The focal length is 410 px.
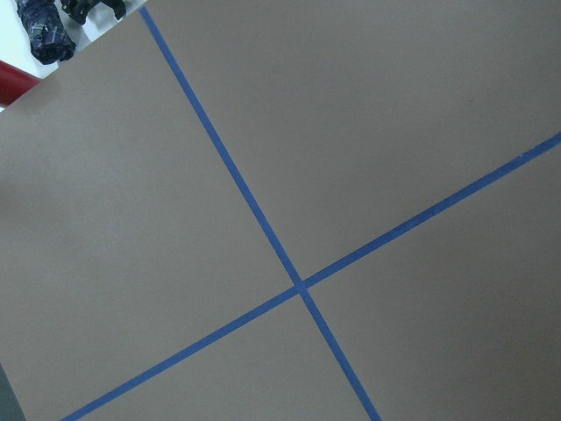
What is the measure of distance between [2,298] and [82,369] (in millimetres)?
150

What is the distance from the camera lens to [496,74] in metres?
0.427

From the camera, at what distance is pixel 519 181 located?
419 mm

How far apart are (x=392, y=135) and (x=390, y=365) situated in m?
0.249

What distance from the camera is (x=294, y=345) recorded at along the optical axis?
0.460 m

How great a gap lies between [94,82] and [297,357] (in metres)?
0.426

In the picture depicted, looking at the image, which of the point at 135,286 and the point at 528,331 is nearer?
the point at 528,331

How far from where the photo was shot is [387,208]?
44.5 centimetres

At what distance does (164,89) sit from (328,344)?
361 millimetres

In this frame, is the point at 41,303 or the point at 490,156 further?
the point at 41,303

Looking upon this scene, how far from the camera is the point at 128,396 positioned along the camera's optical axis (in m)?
0.499

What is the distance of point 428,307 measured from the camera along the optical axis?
1.420 ft

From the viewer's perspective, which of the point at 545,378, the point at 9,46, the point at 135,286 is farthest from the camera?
the point at 9,46

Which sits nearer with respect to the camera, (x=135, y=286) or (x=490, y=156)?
(x=490, y=156)

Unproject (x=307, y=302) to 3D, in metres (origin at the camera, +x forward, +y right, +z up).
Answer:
(0.459, 0.030, -0.100)

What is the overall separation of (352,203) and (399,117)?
0.346ft

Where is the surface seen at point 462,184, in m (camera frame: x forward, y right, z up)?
(0.430, 0.191, 0.030)

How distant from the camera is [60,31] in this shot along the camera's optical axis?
60.9 cm

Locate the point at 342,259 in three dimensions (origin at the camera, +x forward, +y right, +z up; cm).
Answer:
(45.3, 6.8, -5.1)

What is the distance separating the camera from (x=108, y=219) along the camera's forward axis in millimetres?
514

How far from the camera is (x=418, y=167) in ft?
1.443

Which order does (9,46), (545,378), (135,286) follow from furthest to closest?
(9,46)
(135,286)
(545,378)

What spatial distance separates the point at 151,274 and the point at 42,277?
0.509ft
